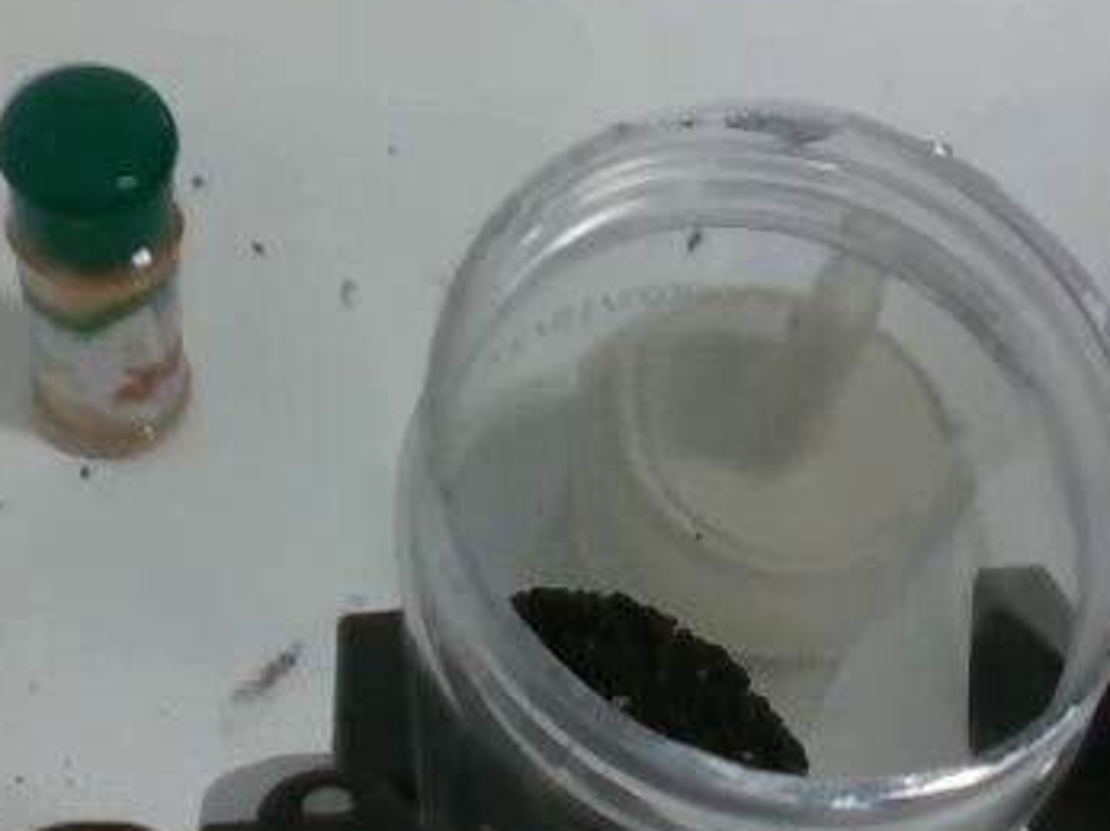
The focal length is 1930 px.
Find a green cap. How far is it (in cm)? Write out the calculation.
Pixel: (85, 136)
Edges: (71, 265), (97, 65)
Apparent size = √((97 − 71)² + (265 − 65)²) = 202 px
Real size ≈ 4.1 cm
Depth = focal length × real size ÷ apparent size = 1930 × 4.1 ÷ 202 = 39.2 cm
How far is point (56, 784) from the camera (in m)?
0.422
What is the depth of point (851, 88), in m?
0.541
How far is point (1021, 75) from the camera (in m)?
0.548
